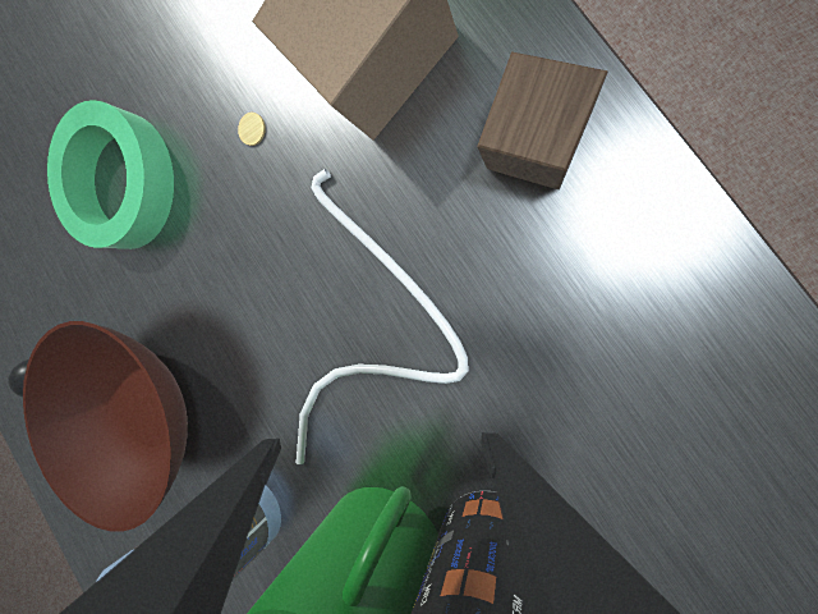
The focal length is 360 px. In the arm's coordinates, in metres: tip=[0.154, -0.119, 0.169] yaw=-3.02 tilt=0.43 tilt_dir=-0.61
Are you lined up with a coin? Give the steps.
Coin: pixel (251, 128)
Where the gripper would land: (448, 362)
Error right in the image ≈ -0.141 m
Error up in the image ≈ 0.164 m
Image right, in the arm's axes = (cos(yaw), sin(yaw)) = (cos(-3.02), sin(-3.02)) = (-0.993, -0.121)
Image up, in the arm's axes = (-sin(yaw), cos(yaw)) = (0.121, -0.993)
Move = error right × image right + error up × image up = -0.141 × (-0.993, -0.121) + 0.164 × (0.121, -0.993) = (0.160, -0.146) m
New position = tip + move = (0.154, -0.119) + (0.160, -0.146) = (0.314, -0.265) m
Distance to move = √(0.160² + (-0.146)²) = 0.217 m
Lined up (within 0.02 m)? 0.217 ≥ 0.02, so no
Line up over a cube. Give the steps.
Cube: pixel (538, 118)
Where the gripper would land: (448, 362)
Error right in the image ≈ 0.053 m
Error up in the image ≈ 0.127 m
Image right, in the arm's axes = (cos(yaw), sin(yaw)) = (cos(-3.02), sin(-3.02)) = (-0.993, -0.121)
Image up, in the arm's axes = (-sin(yaw), cos(yaw)) = (0.121, -0.993)
Move = error right × image right + error up × image up = 0.053 × (-0.993, -0.121) + 0.127 × (0.121, -0.993) = (-0.037, -0.133) m
New position = tip + move = (0.154, -0.119) + (-0.037, -0.133) = (0.117, -0.252) m
Distance to move = √((-0.037)² + (-0.133)²) = 0.138 m
Lined up to begin with (within 0.02 m)? 0.138 ≥ 0.02, so no
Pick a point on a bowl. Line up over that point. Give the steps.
Bowl: pixel (104, 424)
Where the gripper would land: (448, 362)
Error right in the image ≈ -0.322 m
Error up in the image ≈ -0.073 m
Image right, in the arm's axes = (cos(yaw), sin(yaw)) = (cos(-3.02), sin(-3.02)) = (-0.993, -0.121)
Image up, in the arm's axes = (-sin(yaw), cos(yaw)) = (0.121, -0.993)
Move = error right × image right + error up × image up = -0.322 × (-0.993, -0.121) + (-0.073) × (0.121, -0.993) = (0.311, 0.111) m
New position = tip + move = (0.154, -0.119) + (0.311, 0.111) = (0.465, -0.008) m
Distance to move = √(0.311² + 0.111²) = 0.330 m
Lined up to begin with (within 0.02 m)? 0.330 ≥ 0.02, so no
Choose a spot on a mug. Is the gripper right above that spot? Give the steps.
Mug: pixel (339, 550)
Where the gripper would land: (448, 362)
Error right in the image ≈ -0.050 m
Error up in the image ≈ -0.095 m
Image right, in the arm's axes = (cos(yaw), sin(yaw)) = (cos(-3.02), sin(-3.02)) = (-0.993, -0.121)
Image up, in the arm's axes = (-sin(yaw), cos(yaw)) = (0.121, -0.993)
Move = error right × image right + error up × image up = -0.050 × (-0.993, -0.121) + (-0.095) × (0.121, -0.993) = (0.038, 0.100) m
New position = tip + move = (0.154, -0.119) + (0.038, 0.100) = (0.192, -0.019) m
Distance to move = √(0.038² + 0.100²) = 0.107 m
Lined up (within 0.02 m)? 0.107 ≥ 0.02, so no
